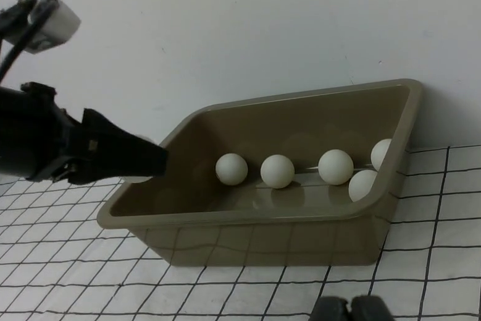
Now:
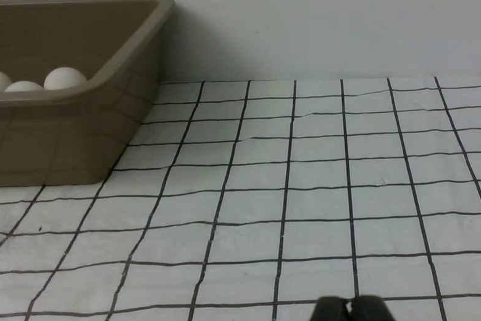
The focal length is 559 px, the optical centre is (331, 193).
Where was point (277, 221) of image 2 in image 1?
out of view
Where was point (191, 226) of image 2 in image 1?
[458, 317]
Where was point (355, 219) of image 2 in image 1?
out of view
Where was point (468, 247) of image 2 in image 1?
out of view
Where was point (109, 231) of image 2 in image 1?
hidden
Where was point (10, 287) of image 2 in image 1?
out of view
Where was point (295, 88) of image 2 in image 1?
out of view
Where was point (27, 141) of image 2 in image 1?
[320, 238]
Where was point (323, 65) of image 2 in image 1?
out of view
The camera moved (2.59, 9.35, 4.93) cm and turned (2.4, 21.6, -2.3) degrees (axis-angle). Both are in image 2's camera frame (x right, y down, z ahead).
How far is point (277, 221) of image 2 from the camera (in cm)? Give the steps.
Match in image 1: out of view, so can't triangulate
Depth ≈ 39.2 cm
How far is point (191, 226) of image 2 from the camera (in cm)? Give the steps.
Match in image 1: (458, 317)
Lens distortion: small
Corrected for the turn = (458, 317) rotated by (-2.4, -21.6, 2.3) degrees = (239, 341)
Shift in y = 341 - 226 = 115 px
Pixels from centre = 341 - 193 = 148 px
Depth = (focal length * move down - pixels from centre * move ahead) / shift = (559 * 9.35 - 148 * 4.93) / 115 = (5226.65 - 729.64) / 115 = 4497.01 / 115 = 39.1 cm
